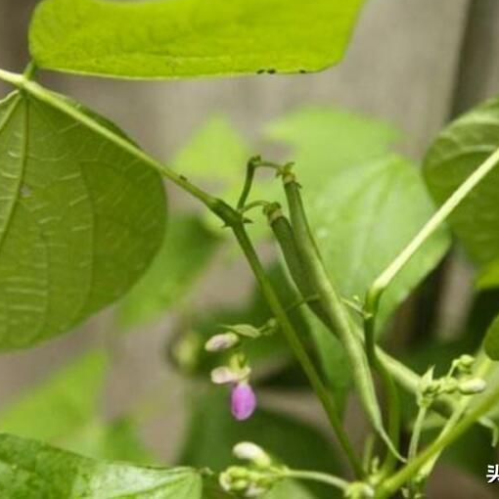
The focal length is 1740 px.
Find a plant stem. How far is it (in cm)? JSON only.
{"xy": [294, 342], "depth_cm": 58.5}
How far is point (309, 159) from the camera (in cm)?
88.2
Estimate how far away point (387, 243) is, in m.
0.729
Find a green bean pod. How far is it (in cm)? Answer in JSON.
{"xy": [334, 310], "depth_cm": 58.4}
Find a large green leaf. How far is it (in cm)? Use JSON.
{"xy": [25, 229], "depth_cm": 65.7}
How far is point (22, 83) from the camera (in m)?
0.612
